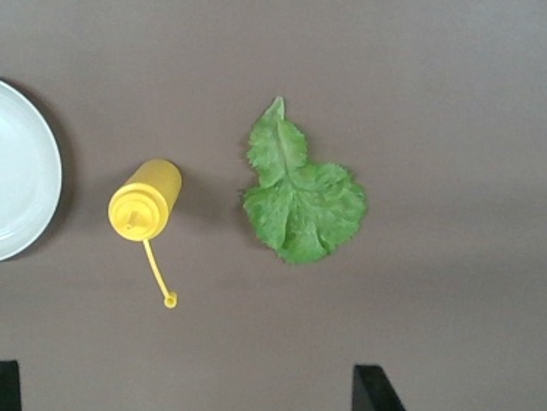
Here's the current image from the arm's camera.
Operator: If the gripper moved a little to the left in this view, would it get closer to the yellow squeeze bottle at x=142, y=205?
Robot: Yes.
Operator: If a sideways scanning beam hits the green lettuce leaf after the yellow squeeze bottle at x=142, y=205, is it travelling toward the left or right?
Robot: Right.
